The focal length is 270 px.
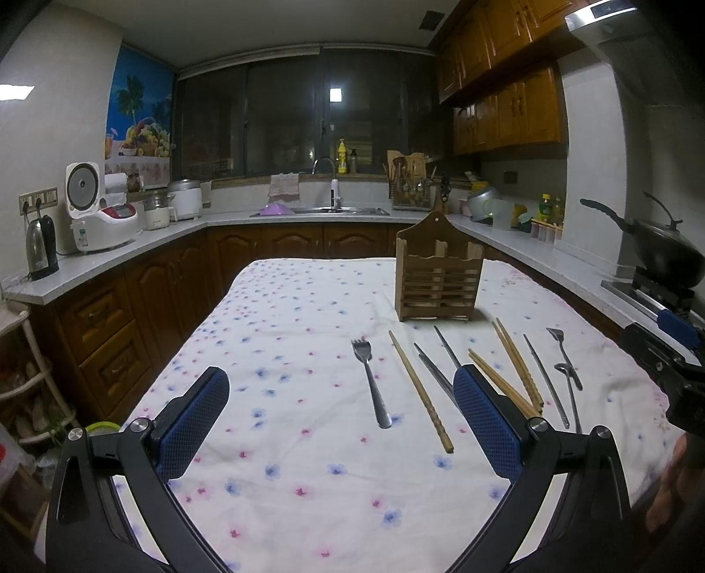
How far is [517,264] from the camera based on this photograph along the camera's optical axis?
2.588 feet

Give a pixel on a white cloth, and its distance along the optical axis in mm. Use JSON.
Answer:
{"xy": [309, 476], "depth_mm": 192}

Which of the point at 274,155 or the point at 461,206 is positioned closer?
the point at 461,206

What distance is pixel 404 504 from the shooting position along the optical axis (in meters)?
0.16

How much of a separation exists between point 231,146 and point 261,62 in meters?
0.83

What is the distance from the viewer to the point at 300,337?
40.6 cm

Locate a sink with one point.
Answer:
(322, 210)

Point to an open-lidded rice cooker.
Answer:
(99, 207)

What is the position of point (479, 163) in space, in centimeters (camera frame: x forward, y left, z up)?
(187.1, -116.1, 104.9)

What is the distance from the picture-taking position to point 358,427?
0.25 m

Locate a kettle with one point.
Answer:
(42, 247)

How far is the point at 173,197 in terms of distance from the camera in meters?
1.47

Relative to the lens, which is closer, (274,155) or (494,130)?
(494,130)

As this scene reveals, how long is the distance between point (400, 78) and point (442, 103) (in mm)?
415

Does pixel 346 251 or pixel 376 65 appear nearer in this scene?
pixel 346 251

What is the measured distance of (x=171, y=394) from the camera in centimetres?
26.9

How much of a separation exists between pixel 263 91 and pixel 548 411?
251.4 centimetres

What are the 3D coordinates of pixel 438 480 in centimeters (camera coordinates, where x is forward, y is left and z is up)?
(18.2, -8.6, -16.5)

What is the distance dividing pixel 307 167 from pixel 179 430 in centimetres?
215.2

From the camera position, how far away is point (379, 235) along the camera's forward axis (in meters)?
1.45

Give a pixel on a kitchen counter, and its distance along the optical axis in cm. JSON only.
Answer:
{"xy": [110, 260], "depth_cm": 71.6}

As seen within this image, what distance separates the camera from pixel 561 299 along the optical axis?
519 mm
